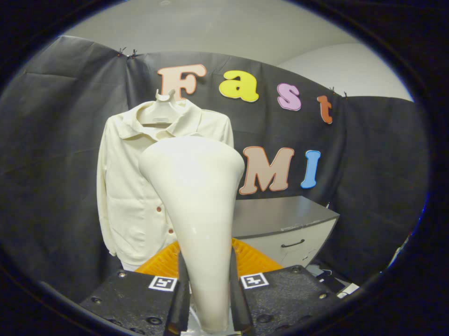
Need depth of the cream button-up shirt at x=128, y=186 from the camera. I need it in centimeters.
38.1 cm
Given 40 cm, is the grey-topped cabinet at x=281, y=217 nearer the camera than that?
nope
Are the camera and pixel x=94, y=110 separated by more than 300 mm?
yep
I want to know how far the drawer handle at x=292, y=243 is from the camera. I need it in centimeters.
48.2 cm
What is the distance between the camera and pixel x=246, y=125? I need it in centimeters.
81.6 cm
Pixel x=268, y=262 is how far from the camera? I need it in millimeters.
84 mm
